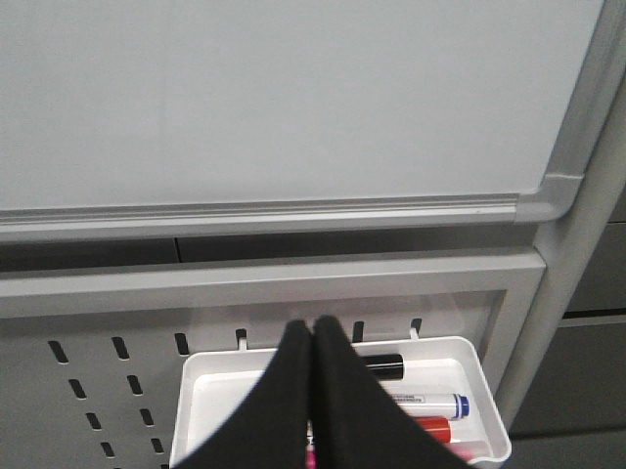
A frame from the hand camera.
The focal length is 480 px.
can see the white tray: yes
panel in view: yes
